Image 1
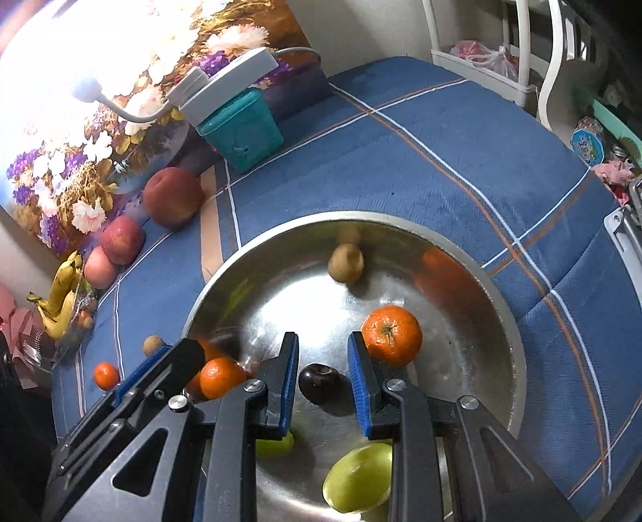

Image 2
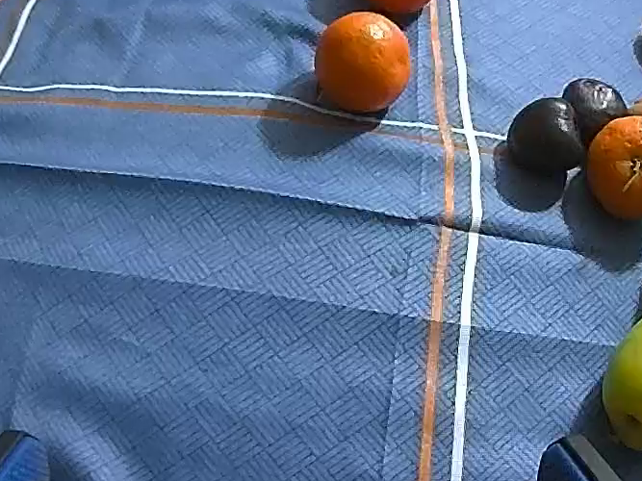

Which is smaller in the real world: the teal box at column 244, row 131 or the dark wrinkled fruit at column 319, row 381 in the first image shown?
the dark wrinkled fruit
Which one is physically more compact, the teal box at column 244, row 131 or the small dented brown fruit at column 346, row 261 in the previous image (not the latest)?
the small dented brown fruit
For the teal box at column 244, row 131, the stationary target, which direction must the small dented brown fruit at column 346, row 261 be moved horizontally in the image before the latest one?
left
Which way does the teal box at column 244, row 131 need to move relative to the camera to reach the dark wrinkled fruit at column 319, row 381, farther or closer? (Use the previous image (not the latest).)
closer
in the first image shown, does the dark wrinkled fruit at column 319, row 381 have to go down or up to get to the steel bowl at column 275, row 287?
up
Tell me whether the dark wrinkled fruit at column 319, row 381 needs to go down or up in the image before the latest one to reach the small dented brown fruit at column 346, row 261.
up
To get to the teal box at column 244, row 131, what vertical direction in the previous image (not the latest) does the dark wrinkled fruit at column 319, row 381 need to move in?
up
